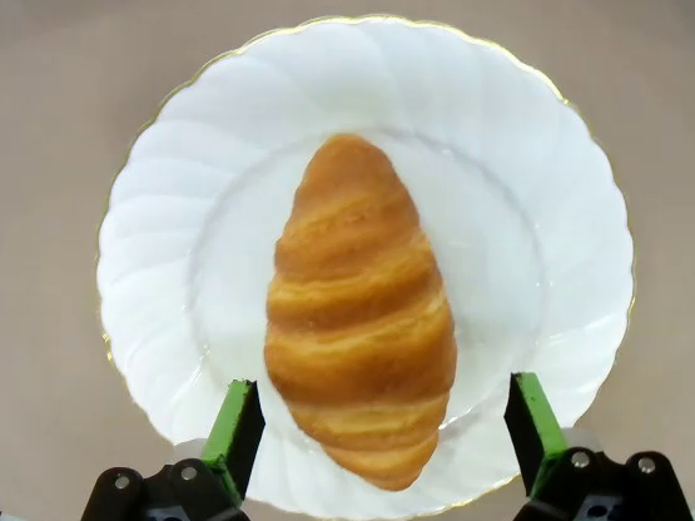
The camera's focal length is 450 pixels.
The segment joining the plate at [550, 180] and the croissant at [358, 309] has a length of 85 mm.
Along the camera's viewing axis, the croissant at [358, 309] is 138 mm out.
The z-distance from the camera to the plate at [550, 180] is 153 mm.
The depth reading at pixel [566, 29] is 146 mm.
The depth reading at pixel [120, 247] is 164 mm.
